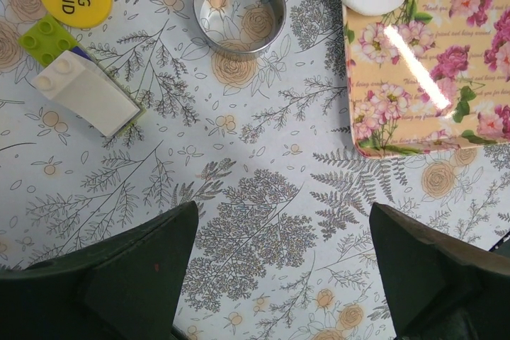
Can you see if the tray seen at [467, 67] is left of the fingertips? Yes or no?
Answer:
No
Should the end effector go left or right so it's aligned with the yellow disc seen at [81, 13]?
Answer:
Left
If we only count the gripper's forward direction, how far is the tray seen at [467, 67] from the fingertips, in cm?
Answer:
About 19 cm
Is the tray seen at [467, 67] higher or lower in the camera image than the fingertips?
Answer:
Higher
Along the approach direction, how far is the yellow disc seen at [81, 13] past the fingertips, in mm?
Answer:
About 167 mm
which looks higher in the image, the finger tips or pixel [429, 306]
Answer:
The finger tips
